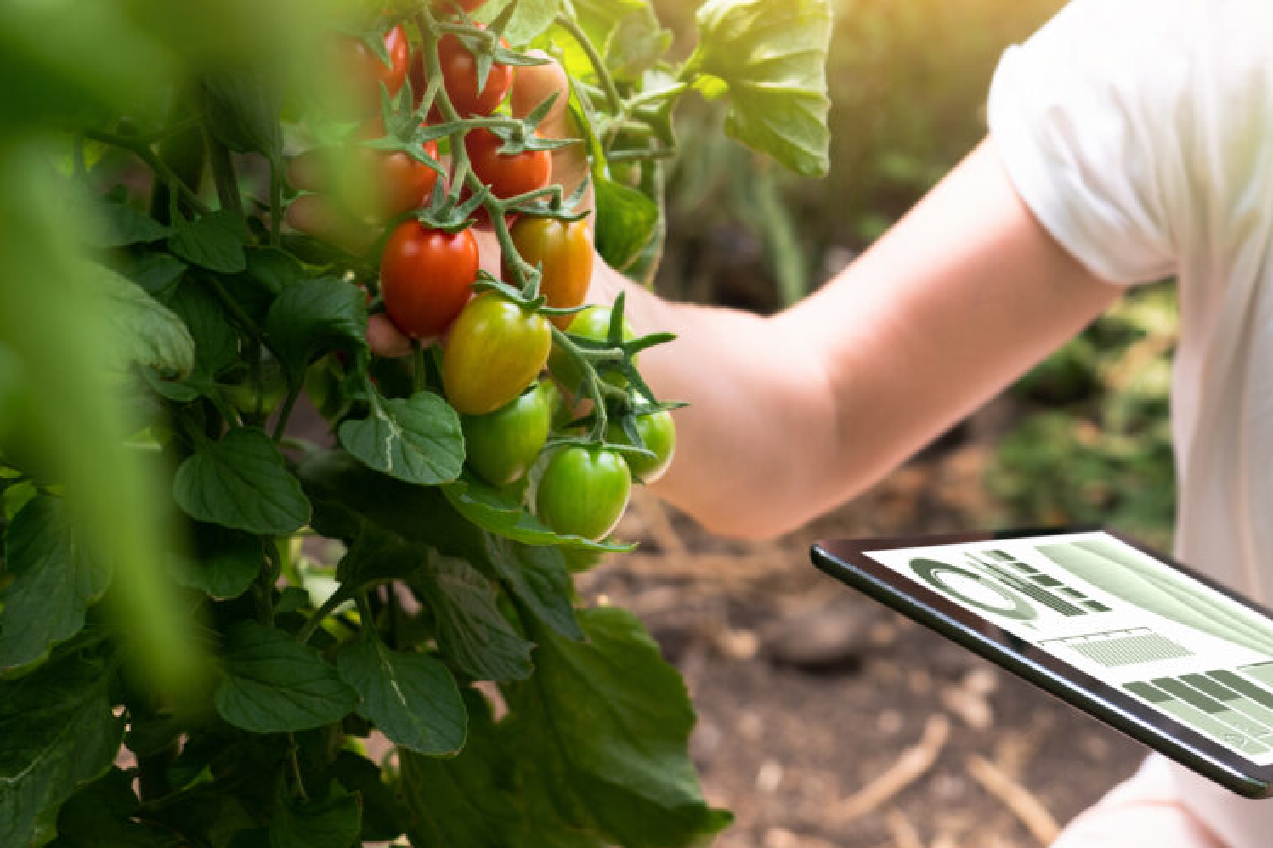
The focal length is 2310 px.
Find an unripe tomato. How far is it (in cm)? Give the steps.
Location: (492, 354)
Edge pixels: (458, 408), (522, 308)
Apparent span = sqrt((522 - 458)^2 + (408 - 308)^2) = 119 px
Real span ≈ 4.2 cm
Depth = focal length * real span / apparent span = 2310 * 4.2 / 119 = 81.5 cm
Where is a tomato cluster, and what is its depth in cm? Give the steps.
Location: (449, 250)
Edge pixels: (391, 26), (595, 537)
Apparent span = sqrt((595 - 391)^2 + (537 - 26)^2) = 550 px
Real span ≈ 19.6 cm
Depth = focal length * real span / apparent span = 2310 * 19.6 / 550 = 82.3 cm
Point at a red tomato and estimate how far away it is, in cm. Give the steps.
Location: (427, 277)
Edge pixels: (413, 337), (439, 230)
Apparent span = sqrt((439 - 413)^2 + (337 - 230)^2) = 110 px
Real span ≈ 3.8 cm
Depth = focal length * real span / apparent span = 2310 * 3.8 / 110 = 79.8 cm
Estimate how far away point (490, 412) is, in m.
0.823
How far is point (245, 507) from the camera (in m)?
0.785
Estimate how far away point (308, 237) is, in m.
0.847
